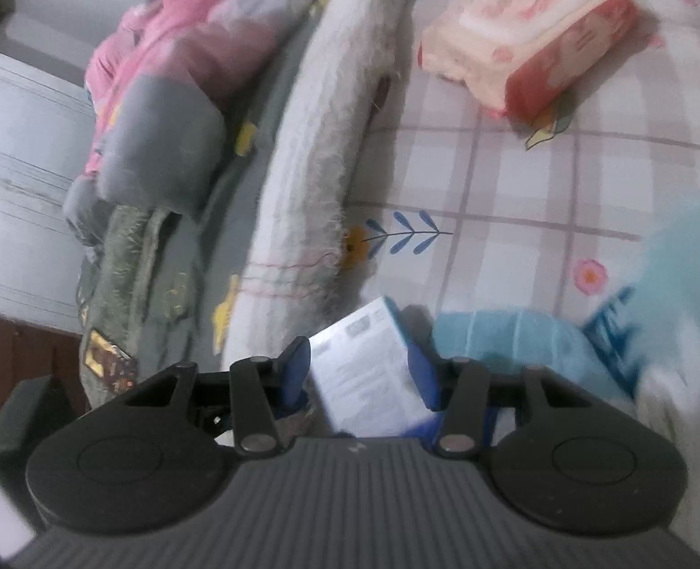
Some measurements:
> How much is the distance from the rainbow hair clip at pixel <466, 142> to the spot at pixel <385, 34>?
There isn't a rainbow hair clip in this view.
> Tell me the distance from the viewpoint to the checked sheet at pixel <511, 180>.
20.4 cm.
